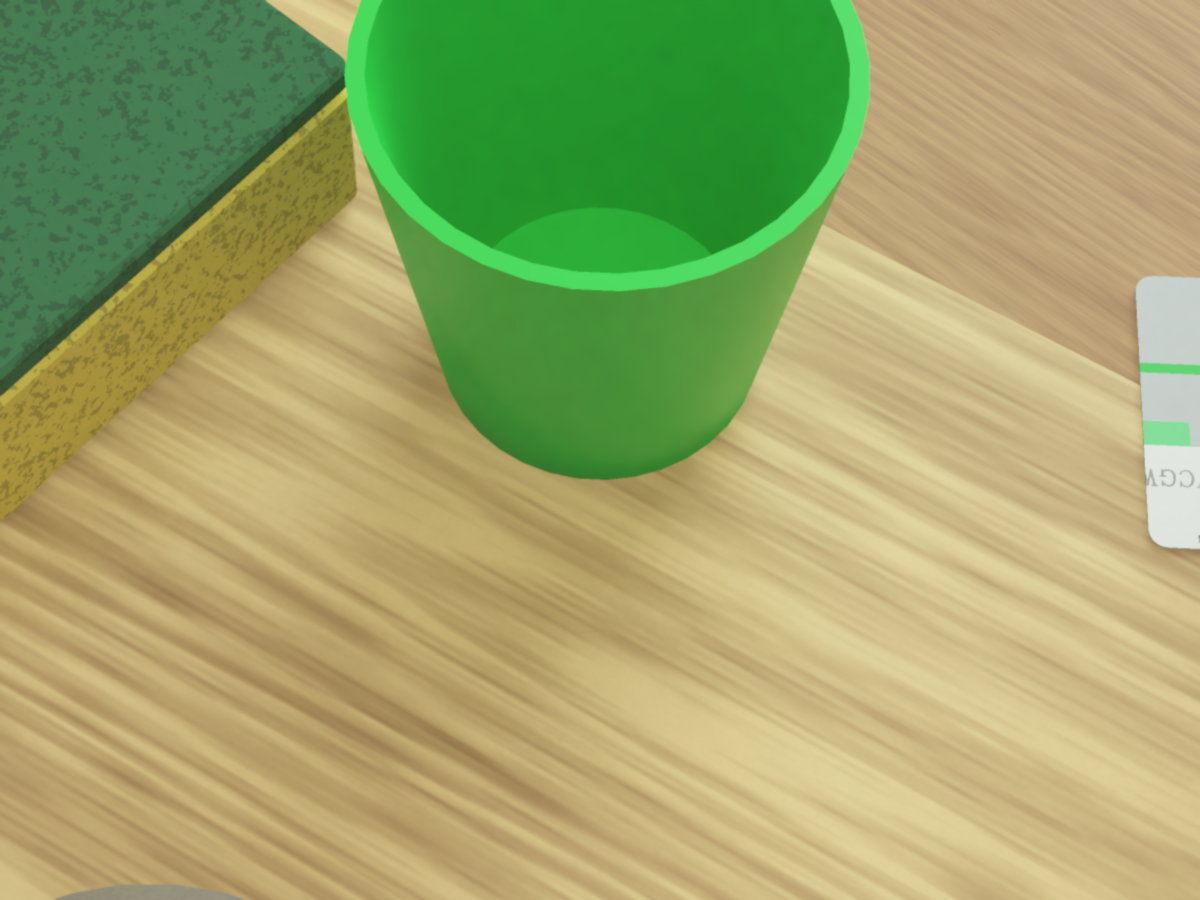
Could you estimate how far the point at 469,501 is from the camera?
519mm

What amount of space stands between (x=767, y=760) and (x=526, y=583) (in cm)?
5.1

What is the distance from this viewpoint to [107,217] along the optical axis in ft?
1.636

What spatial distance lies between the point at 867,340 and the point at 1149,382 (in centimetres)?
4.9

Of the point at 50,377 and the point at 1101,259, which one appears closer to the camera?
the point at 50,377

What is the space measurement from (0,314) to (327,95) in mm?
67

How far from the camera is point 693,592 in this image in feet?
1.678

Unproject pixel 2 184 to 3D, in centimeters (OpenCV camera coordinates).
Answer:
(-9.8, -4.3, 50.1)

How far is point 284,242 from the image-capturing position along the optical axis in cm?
53.5

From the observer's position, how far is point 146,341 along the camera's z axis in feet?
1.693

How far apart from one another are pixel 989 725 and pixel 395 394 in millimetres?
116

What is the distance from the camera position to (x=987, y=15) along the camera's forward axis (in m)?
0.571

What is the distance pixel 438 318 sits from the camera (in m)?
0.487

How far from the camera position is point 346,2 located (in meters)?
0.570

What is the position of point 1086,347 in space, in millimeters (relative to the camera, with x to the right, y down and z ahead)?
(85, -18, 536)

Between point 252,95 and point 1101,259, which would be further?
point 1101,259

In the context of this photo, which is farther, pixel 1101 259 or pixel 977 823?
pixel 1101 259

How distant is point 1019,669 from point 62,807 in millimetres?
157

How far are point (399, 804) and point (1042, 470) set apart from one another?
0.124m

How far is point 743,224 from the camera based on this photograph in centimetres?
52.5

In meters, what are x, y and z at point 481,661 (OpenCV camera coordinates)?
(-0.019, 0.035, 0.505)
